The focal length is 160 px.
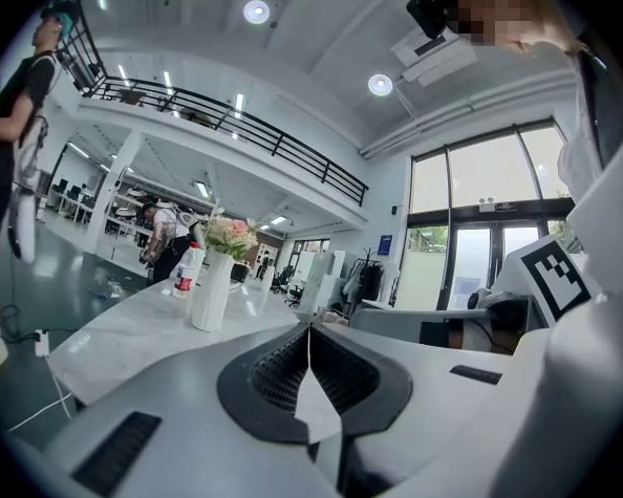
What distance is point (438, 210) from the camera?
9.327 feet

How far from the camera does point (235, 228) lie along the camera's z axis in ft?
1.26

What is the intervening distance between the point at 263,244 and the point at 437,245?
6403 millimetres

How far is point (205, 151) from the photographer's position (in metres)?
2.42

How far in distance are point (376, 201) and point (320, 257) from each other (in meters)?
2.29

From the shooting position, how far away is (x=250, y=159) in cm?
282.6

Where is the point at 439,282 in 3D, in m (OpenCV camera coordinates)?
(2.454, 0.643, 2.532)

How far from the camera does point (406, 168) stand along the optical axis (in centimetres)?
357.8

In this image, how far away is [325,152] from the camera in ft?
13.42

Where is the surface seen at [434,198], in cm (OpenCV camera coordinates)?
(283.7, -115.0, 303.8)

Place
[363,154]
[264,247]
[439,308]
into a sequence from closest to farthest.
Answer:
[439,308] < [363,154] < [264,247]

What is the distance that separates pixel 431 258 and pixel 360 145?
402.4 cm

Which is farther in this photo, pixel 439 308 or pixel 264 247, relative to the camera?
pixel 264 247

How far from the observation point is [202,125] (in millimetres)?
2520

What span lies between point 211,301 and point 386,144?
543.9cm

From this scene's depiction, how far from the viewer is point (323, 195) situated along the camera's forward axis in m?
3.63

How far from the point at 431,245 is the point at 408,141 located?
3067 millimetres

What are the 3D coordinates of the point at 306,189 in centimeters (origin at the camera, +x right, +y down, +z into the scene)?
(-10.3, -135.4, 344.4)

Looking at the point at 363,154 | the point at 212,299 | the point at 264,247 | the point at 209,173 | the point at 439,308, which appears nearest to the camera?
the point at 212,299

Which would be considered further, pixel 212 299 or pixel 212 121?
pixel 212 121

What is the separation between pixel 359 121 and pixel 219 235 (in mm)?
6105

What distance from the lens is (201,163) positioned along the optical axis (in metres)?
2.88

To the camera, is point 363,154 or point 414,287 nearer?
point 414,287
